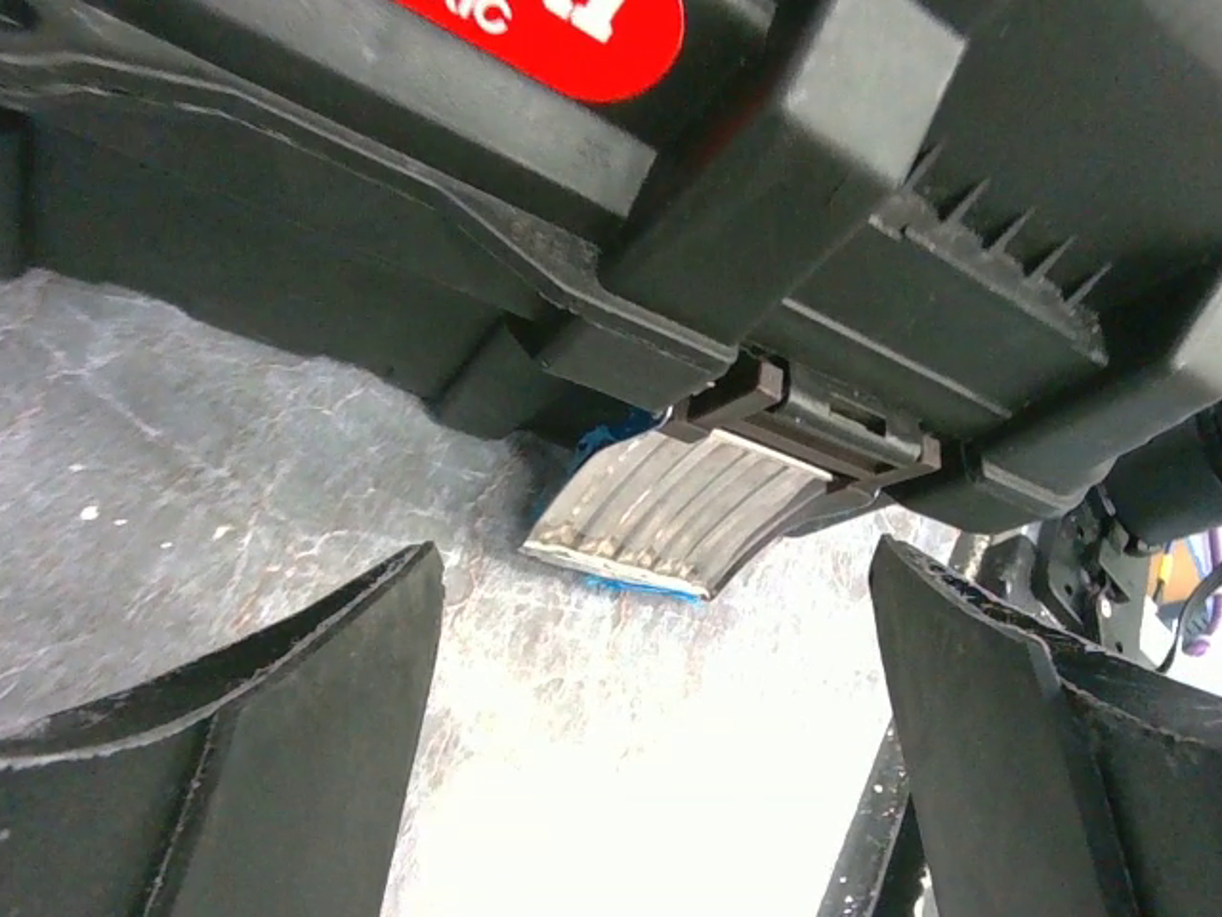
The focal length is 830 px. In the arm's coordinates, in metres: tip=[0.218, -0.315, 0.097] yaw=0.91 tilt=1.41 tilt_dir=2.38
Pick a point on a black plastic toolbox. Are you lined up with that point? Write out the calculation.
Black plastic toolbox: pixel (1012, 211)
Where the gripper would land, going straight down: (478, 672)
Offset right in the picture ~ 0.032 m
Offset up in the picture ~ 0.049 m
Picture right, in the arm's axes = (cos(yaw), sin(yaw)) = (cos(0.91), sin(0.91)) = (0.614, 0.790)
Picture up, in the arm's axes = (-sin(yaw), cos(yaw)) = (-0.790, 0.614)
Move = offset right * picture right + offset up * picture up = 0.032 * (0.614, 0.790) + 0.049 * (-0.790, 0.614) = (-0.019, 0.055) m
Goal = tip + move = (0.218, -0.315) + (-0.019, 0.055) = (0.199, -0.260) m
Length of the move = sqrt((-0.019)**2 + 0.055**2) = 0.058 m
Lined up (within 0.02 m)? 0.058 >= 0.02, so no
